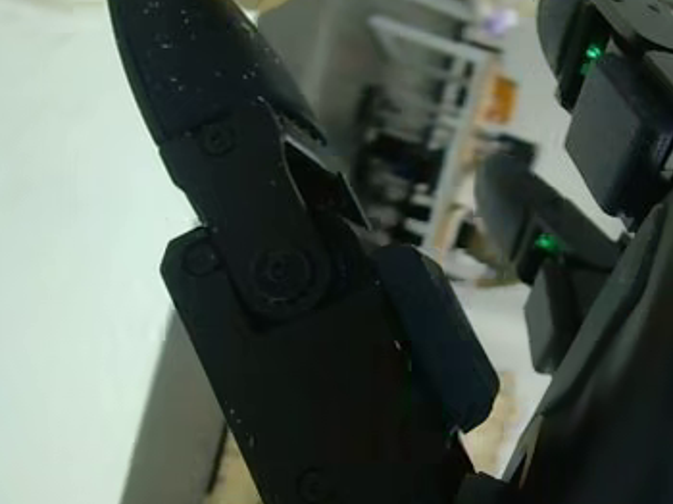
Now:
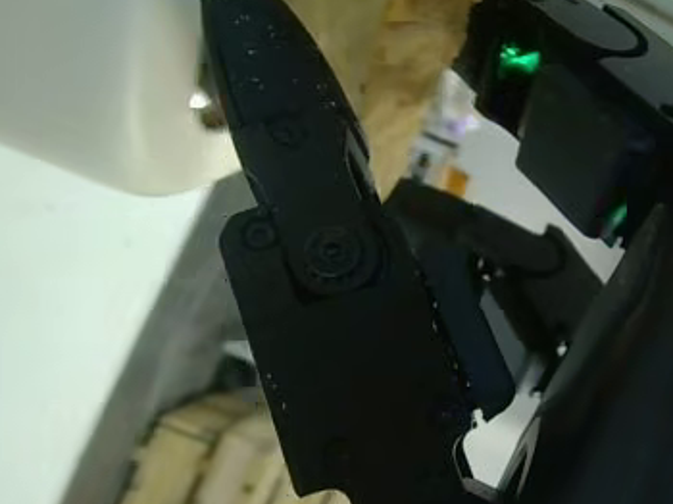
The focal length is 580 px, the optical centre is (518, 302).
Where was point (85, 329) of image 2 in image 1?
[139, 244]
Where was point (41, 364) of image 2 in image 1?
[102, 277]
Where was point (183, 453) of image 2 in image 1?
hidden
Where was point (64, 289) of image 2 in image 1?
[109, 203]
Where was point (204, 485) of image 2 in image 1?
hidden
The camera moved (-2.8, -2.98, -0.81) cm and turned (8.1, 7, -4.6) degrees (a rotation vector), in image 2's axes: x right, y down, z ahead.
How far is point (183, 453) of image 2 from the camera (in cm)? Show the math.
In image 1: hidden, so can't triangulate
Estimated depth ≈ 202.9 cm
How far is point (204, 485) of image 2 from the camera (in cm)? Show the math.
In image 1: hidden, so can't triangulate
Estimated depth ≈ 204.5 cm
